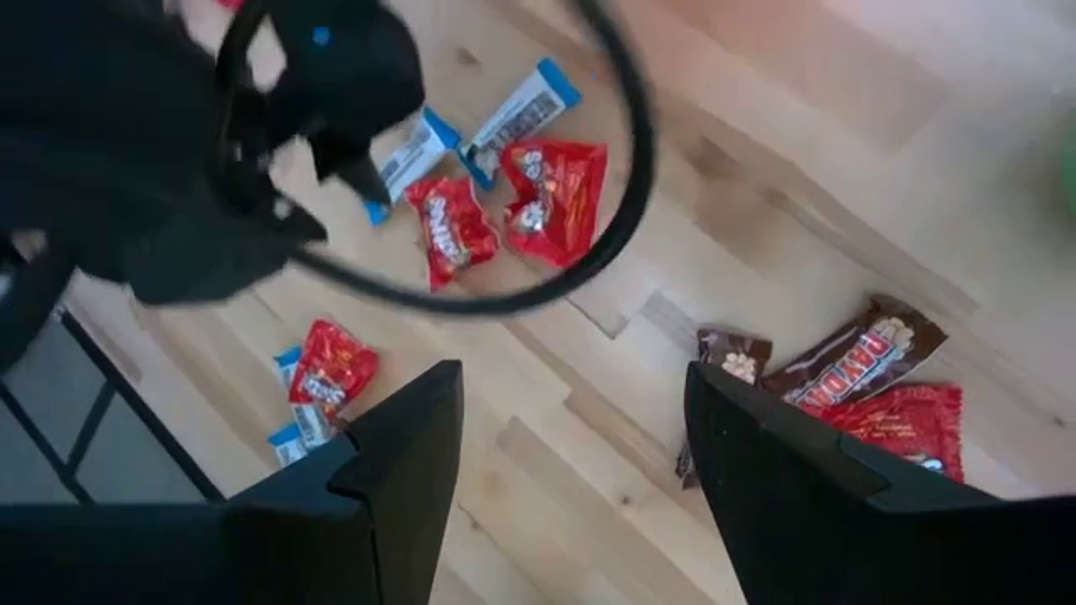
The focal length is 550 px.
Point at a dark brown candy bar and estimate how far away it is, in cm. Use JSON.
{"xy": [886, 341], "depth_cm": 27.5}
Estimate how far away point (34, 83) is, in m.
0.118
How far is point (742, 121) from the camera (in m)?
0.310
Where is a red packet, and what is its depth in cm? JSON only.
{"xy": [555, 168], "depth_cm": 33.6}
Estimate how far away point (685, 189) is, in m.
0.326
